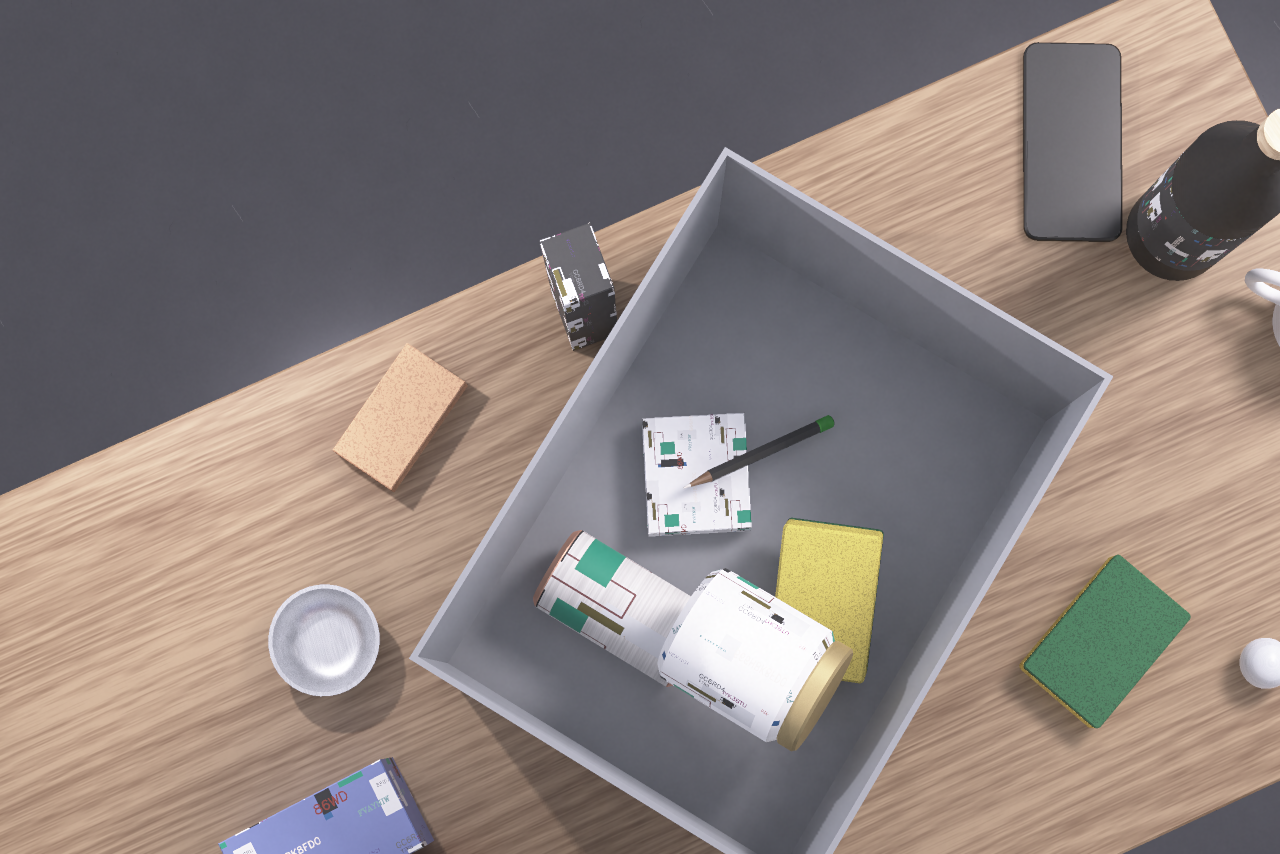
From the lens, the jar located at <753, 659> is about 1.49 m away.
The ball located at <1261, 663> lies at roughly 1.62 m from the camera.
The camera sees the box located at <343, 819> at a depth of 1.57 m.
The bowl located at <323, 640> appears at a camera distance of 1.66 m.
